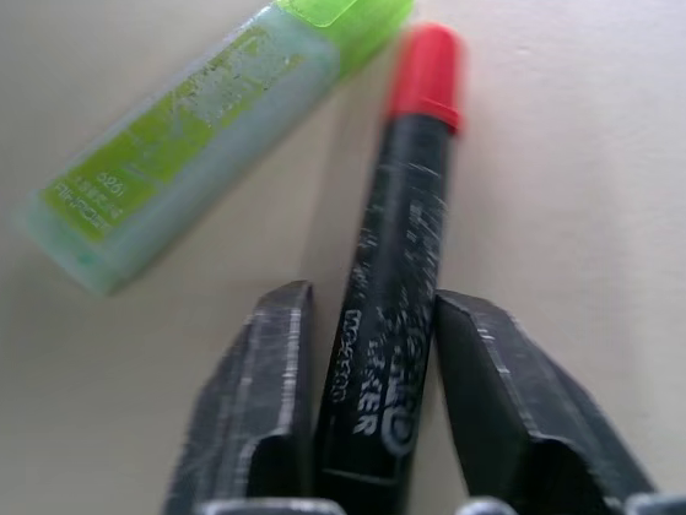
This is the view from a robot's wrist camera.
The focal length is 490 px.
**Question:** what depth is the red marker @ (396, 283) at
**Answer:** Around 9.0 cm

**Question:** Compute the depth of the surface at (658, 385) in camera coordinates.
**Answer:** Around 10.6 cm

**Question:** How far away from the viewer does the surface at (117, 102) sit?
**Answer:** Around 11.4 cm

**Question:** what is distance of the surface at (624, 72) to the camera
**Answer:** Around 13.5 cm

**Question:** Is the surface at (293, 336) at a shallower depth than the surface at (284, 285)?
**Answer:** Yes

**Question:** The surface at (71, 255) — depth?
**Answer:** Around 9.2 cm

